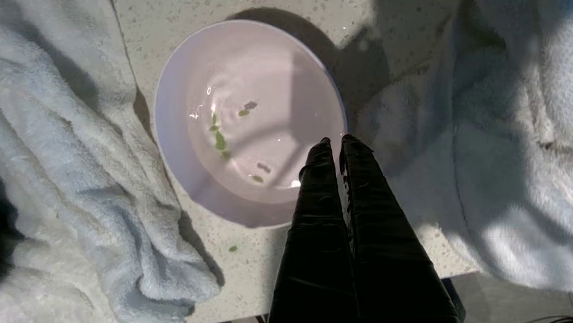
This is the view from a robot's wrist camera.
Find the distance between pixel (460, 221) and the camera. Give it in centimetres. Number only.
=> 18.3
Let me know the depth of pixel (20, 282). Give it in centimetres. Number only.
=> 36.7
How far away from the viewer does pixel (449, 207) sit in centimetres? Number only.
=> 18.6
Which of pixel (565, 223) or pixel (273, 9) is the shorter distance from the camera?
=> pixel (565, 223)
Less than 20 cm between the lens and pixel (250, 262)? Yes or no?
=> No.
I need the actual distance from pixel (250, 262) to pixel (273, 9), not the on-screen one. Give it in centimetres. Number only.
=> 19.0
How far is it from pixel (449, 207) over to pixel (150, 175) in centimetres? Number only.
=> 21.9
